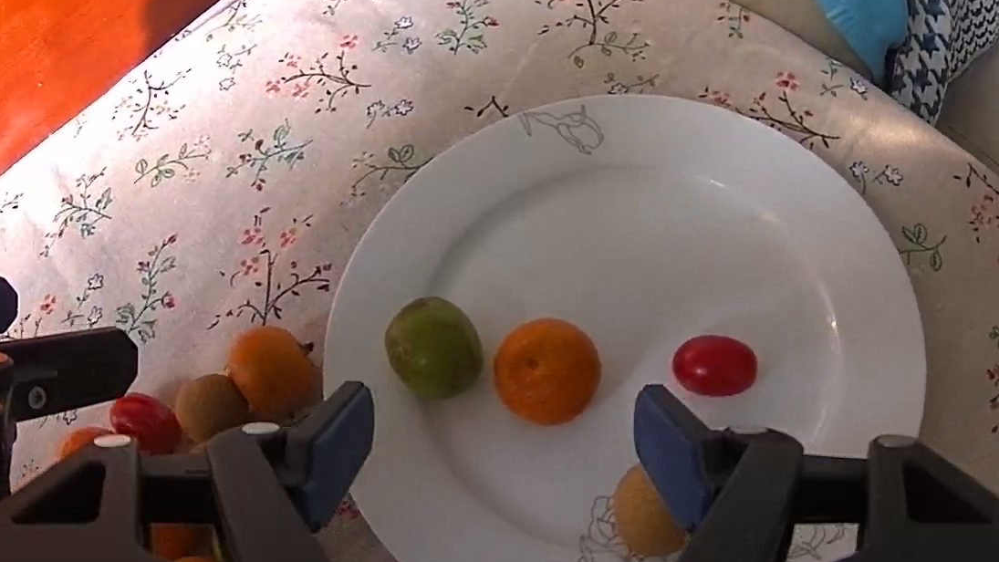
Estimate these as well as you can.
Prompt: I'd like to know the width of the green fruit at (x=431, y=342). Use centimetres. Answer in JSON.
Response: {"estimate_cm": 2.9}

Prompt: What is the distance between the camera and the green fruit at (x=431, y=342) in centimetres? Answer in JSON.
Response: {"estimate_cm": 20.5}

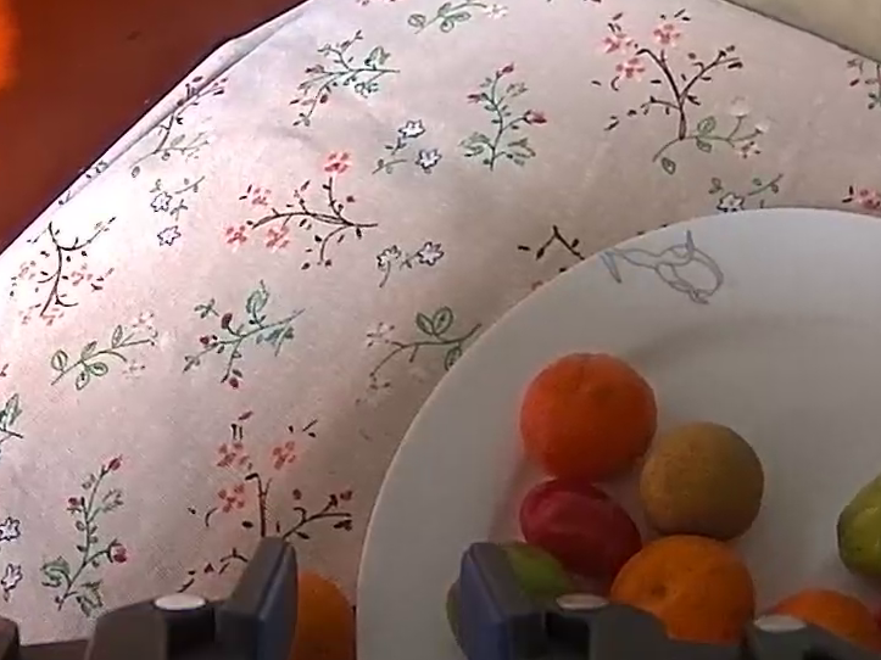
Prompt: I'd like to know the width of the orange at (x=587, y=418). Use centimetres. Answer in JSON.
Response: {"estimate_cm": 3.3}

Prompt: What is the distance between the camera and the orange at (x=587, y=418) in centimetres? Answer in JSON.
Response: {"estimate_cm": 20.5}

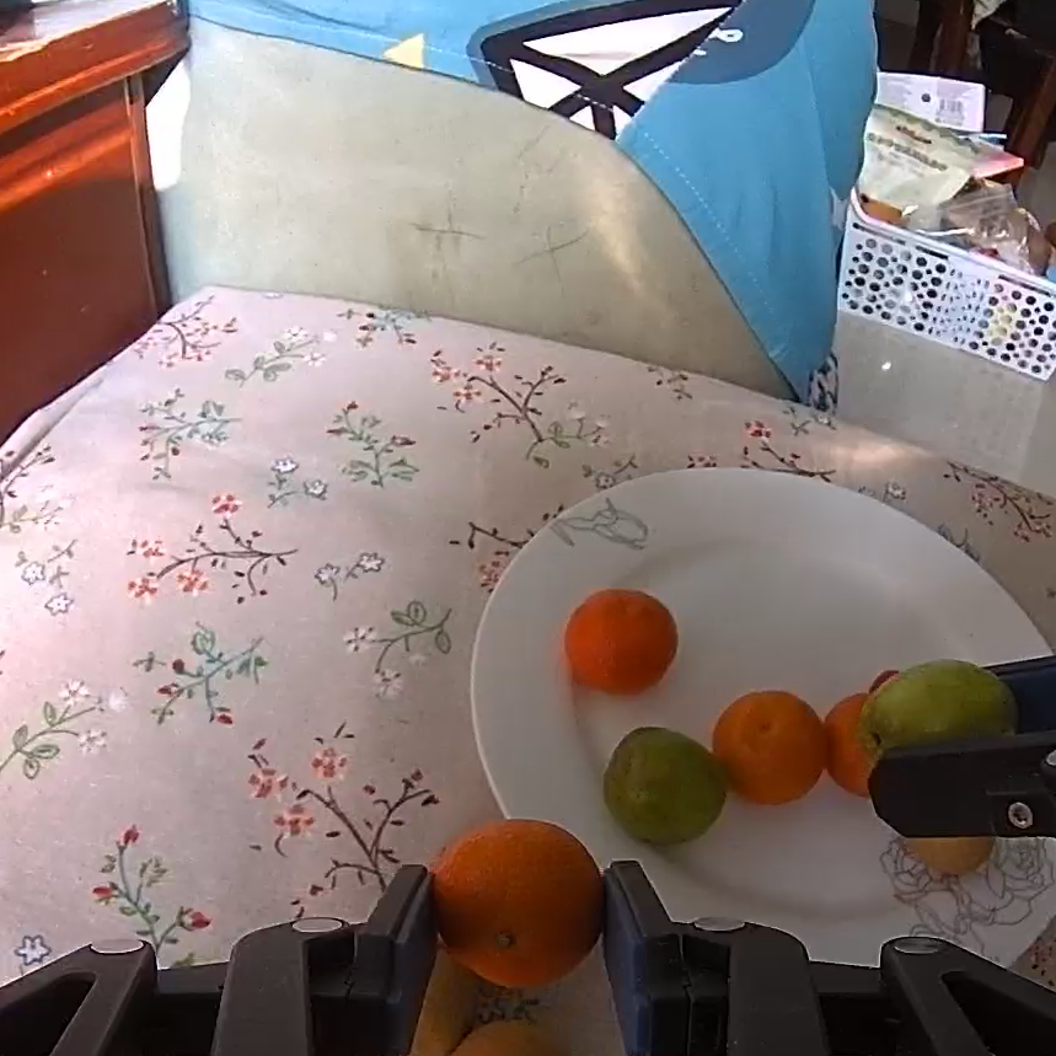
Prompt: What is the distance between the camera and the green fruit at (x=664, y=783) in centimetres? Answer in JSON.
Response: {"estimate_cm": 23.1}

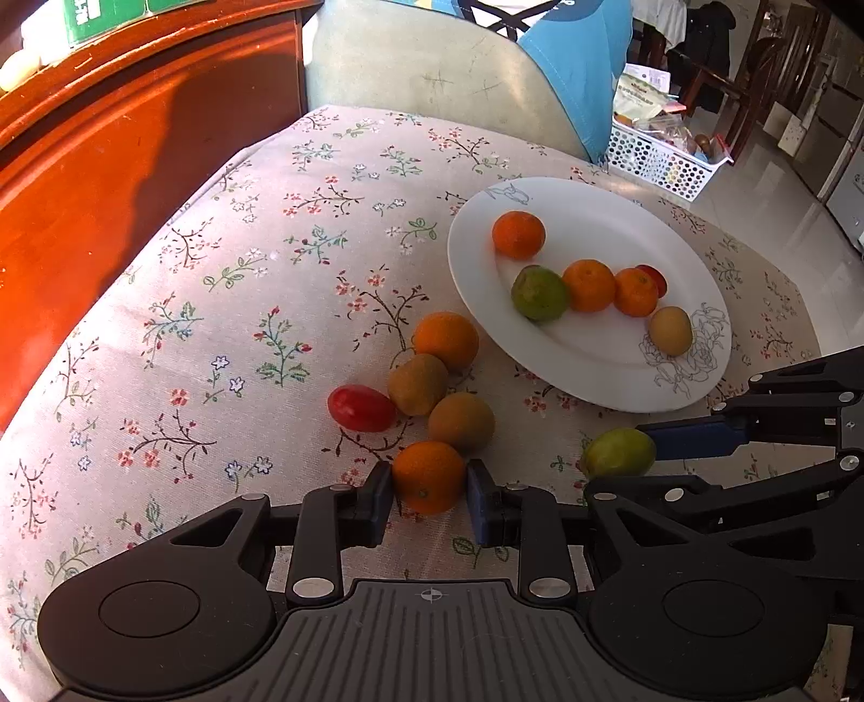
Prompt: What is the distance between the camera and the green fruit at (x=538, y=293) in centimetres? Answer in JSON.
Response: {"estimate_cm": 20.1}

